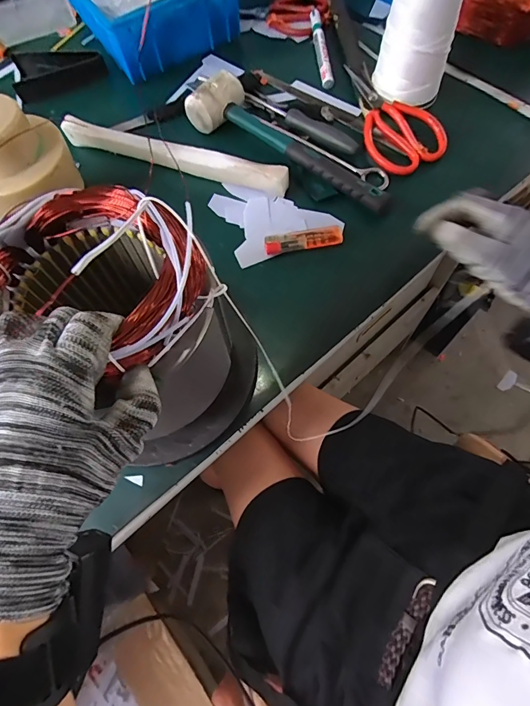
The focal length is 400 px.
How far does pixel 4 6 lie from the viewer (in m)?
0.665

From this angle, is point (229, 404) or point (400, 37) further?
point (400, 37)

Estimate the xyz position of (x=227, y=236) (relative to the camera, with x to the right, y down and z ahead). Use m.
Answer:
(-0.043, -0.134, 0.454)

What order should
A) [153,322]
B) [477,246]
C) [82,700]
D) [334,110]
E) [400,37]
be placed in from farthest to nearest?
[82,700]
[334,110]
[400,37]
[477,246]
[153,322]

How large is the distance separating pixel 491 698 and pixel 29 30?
0.957 meters

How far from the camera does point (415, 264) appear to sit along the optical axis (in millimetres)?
435

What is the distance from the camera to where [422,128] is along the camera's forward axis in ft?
1.605

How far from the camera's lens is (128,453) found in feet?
0.686

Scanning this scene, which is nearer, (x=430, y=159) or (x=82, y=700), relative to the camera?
(x=430, y=159)

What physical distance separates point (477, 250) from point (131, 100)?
0.544 m

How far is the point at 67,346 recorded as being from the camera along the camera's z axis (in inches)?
7.70

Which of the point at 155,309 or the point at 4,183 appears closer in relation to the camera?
the point at 155,309

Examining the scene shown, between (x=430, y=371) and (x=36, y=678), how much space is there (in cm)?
111.6

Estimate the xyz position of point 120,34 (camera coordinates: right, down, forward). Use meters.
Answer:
(-0.186, -0.411, 0.509)

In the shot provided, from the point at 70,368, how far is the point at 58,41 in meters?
0.645

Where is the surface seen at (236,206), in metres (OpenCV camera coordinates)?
(-0.034, -0.173, 0.468)

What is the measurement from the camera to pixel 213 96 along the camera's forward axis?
485mm

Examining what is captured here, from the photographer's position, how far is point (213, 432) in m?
0.359

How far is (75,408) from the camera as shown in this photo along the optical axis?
19.1 cm

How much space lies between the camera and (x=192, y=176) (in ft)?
1.598

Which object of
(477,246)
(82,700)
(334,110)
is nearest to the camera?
(477,246)

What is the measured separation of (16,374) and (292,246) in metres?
0.315

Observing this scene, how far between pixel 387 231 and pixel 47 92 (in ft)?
1.867
